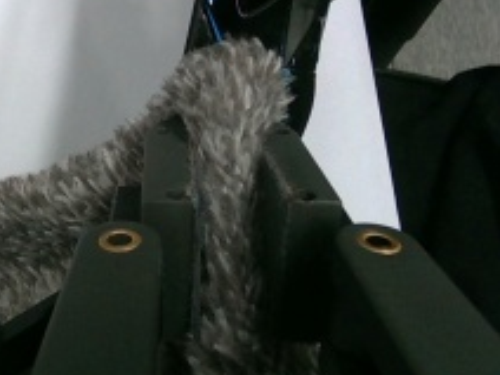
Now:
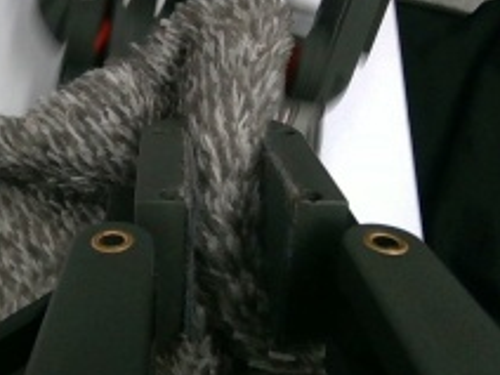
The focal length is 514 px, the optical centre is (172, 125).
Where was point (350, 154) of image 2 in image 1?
hidden
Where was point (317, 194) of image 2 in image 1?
on the gripper
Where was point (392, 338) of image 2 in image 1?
on the gripper
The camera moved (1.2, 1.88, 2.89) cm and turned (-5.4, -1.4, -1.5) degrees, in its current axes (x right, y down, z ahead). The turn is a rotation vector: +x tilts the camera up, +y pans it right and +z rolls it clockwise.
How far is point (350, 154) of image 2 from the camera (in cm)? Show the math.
In image 1: hidden, so can't triangulate
Estimated depth ≈ 17.4 cm
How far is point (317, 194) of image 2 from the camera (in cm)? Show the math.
In image 1: it moves with the camera, so can't triangulate
Estimated depth ≈ 7.0 cm
